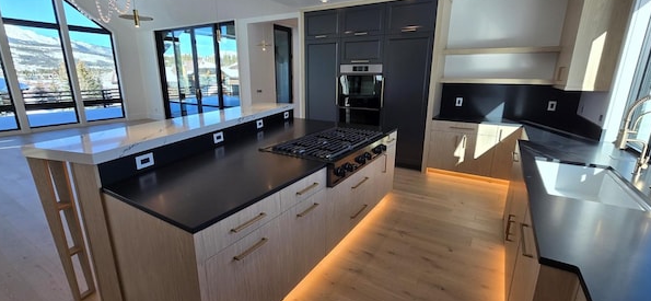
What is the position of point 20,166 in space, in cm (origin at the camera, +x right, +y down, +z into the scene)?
(-440, 24, 422)

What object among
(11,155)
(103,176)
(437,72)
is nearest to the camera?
(103,176)

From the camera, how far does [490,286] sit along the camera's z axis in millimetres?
1941

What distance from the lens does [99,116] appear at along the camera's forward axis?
25.0ft

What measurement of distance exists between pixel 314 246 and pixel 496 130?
2.76m

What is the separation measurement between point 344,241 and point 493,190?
2115 mm

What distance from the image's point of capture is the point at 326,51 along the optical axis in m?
4.28

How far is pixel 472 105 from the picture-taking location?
400 cm

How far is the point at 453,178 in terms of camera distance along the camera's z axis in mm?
3857

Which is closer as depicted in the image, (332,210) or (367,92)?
(332,210)

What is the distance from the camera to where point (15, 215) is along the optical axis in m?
2.86

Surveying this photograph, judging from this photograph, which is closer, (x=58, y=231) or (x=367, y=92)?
(x=58, y=231)

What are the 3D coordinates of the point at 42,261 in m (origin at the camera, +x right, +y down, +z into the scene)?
(-2.09, 0.82, 2.15)

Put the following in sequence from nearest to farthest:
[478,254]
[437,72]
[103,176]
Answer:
[103,176] < [478,254] < [437,72]

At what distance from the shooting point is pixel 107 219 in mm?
1407

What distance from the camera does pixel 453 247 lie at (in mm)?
2353

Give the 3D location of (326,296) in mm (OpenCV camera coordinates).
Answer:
(6, 913, 1844)

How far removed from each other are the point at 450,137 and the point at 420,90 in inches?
27.9

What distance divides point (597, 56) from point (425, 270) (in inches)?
89.8

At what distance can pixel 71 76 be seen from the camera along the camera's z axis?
6881 mm

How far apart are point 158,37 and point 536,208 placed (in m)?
8.67

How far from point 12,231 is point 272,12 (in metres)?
4.51

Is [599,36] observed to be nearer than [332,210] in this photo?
No
